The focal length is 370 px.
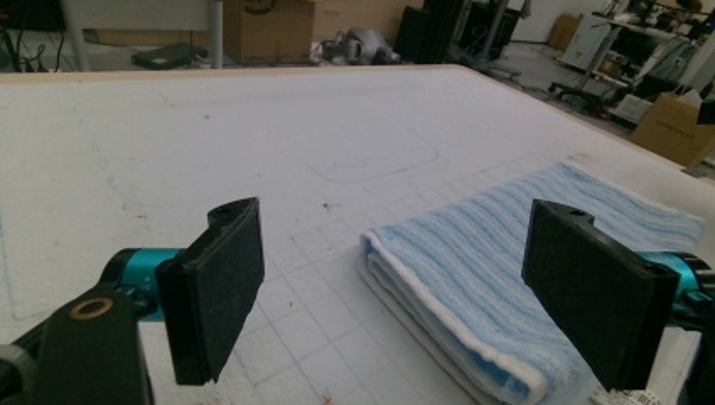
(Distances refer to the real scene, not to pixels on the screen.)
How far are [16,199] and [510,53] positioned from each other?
4.796m

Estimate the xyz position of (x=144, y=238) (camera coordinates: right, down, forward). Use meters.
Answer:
(-0.119, 0.020, 0.202)

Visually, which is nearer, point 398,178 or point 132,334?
point 132,334

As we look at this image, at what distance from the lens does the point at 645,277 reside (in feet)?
0.203

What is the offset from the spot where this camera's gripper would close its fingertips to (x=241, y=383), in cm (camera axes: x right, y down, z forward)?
(-5.8, 6.8, 3.8)

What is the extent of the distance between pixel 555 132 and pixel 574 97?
3.378 meters

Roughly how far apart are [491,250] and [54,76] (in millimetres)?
405

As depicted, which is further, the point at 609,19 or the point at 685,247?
the point at 609,19

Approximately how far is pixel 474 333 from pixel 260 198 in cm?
15.9

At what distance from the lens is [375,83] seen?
50.3 cm

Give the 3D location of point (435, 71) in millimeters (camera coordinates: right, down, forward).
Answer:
(135, -226, 630)

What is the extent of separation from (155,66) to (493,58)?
10.177 ft

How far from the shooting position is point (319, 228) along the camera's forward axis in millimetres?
239

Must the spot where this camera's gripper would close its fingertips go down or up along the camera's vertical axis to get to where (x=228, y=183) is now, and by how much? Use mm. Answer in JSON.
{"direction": "up", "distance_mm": 21}

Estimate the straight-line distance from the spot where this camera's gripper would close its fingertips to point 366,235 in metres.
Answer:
0.102

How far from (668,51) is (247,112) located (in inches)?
151.69

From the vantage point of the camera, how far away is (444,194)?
306mm

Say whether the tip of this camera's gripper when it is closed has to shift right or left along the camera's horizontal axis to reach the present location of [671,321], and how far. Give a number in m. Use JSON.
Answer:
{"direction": "right", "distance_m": 0.048}

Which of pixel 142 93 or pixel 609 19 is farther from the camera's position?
pixel 609 19

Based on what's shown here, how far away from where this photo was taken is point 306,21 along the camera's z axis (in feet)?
7.963

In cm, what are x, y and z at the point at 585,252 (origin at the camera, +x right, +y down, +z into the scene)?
(4.8, 1.0, 7.6)

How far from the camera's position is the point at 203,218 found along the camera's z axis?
22.5 centimetres

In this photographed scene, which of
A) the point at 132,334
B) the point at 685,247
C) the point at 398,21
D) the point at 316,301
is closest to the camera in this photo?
the point at 132,334

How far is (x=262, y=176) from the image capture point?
27.4cm

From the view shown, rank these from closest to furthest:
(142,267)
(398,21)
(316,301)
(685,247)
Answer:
(142,267) → (316,301) → (685,247) → (398,21)

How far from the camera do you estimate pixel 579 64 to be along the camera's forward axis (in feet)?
12.608

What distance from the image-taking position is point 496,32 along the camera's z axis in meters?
3.435
